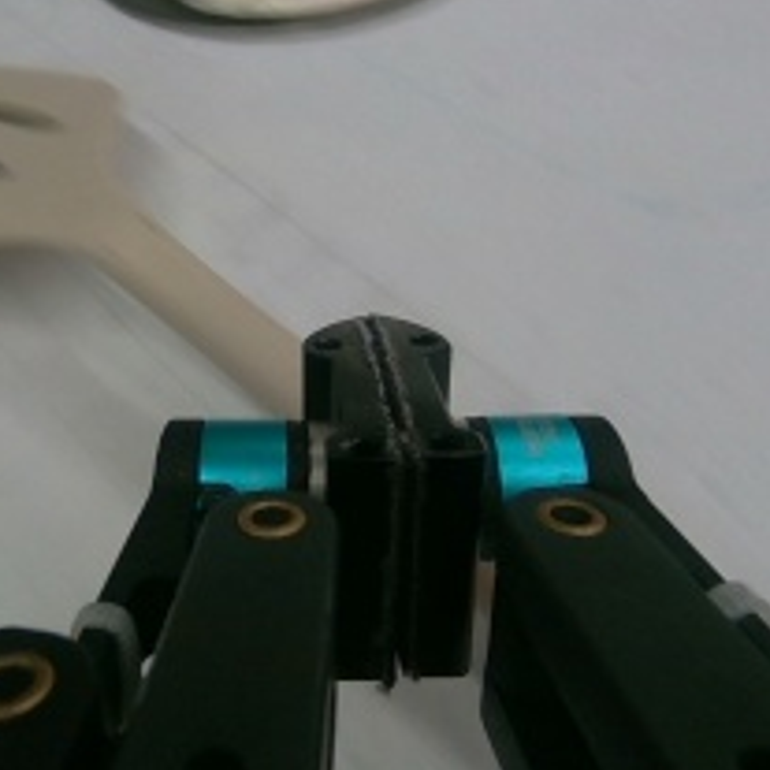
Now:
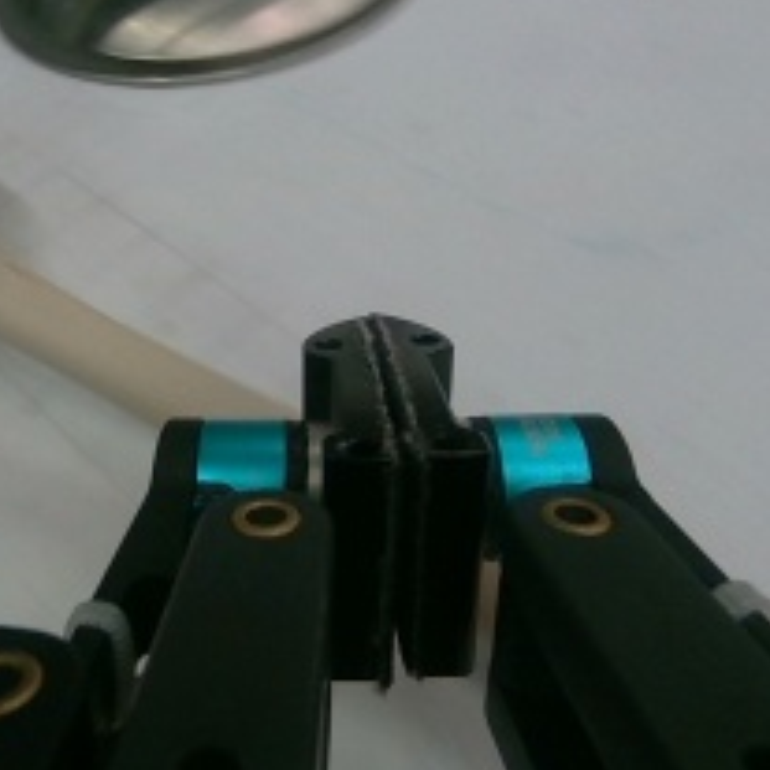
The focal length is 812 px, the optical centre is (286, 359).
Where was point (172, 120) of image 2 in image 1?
[252, 72]
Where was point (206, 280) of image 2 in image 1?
[281, 219]
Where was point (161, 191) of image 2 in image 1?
[240, 136]
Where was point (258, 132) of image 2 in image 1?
[333, 86]
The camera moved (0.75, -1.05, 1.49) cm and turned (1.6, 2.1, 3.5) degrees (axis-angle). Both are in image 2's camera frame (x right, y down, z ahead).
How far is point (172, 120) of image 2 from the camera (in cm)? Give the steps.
Same point in image 1: (252, 72)
Lens distortion: small
Without the rotation = (252, 72) rotated by (-1.6, -2.1, -3.5) degrees = (206, 100)
Disparity in x = 206 - 172 = 34 px
Pixels from centre = 206 - 286 = -80 px
Depth = (focal length * move right - pixels from centre * move ahead) / disparity = (812 * 0.75 - (-80) * 1.49) / 34 = (609 - (-119.2)) / 34 = 728.2 / 34 = 21.4 cm
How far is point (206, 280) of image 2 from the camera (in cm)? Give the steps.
Same point in image 1: (281, 219)
Lens distortion: small
Without the rotation = (281, 219) rotated by (-1.6, -2.1, -3.5) degrees = (243, 244)
Disparity in x = 243 - 206 = 37 px
Pixels from centre = 243 - 286 = -43 px
Depth = (focal length * move right - pixels from centre * move ahead) / disparity = (812 * 0.75 - (-43) * 1.49) / 37 = (609 - (-64.07)) / 37 = 673.07 / 37 = 18.2 cm
